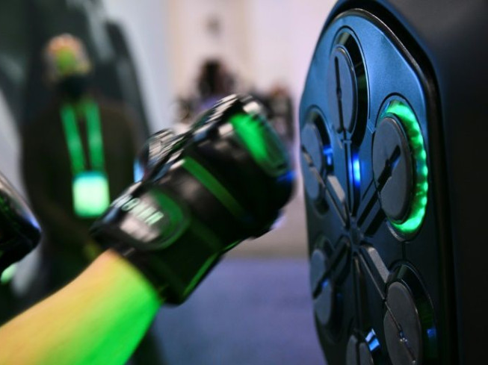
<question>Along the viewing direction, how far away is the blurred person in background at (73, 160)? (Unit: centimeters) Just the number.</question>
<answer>253</answer>
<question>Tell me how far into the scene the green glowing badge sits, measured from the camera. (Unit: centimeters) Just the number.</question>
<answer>252</answer>
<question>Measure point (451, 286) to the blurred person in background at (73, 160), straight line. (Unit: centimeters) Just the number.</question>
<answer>164</answer>
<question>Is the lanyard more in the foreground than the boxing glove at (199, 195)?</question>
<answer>No</answer>
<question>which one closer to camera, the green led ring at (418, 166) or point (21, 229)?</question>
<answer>green led ring at (418, 166)</answer>
